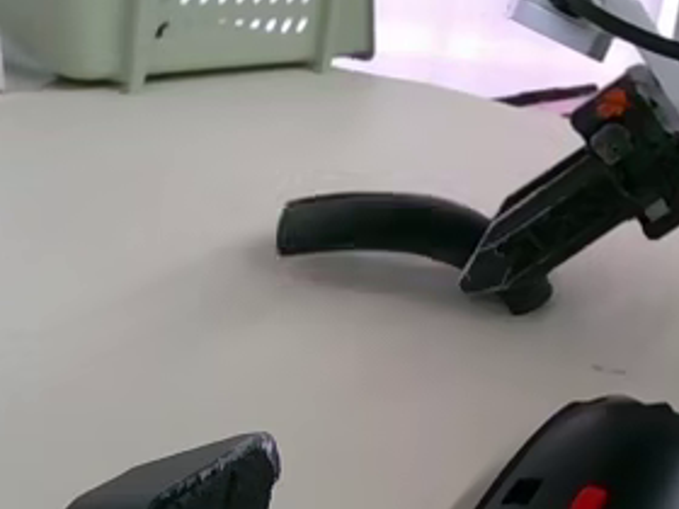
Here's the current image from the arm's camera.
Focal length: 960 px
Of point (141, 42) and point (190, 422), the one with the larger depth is point (141, 42).
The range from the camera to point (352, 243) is 16 inches.
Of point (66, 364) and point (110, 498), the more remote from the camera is point (66, 364).
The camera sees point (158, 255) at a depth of 16 inches.
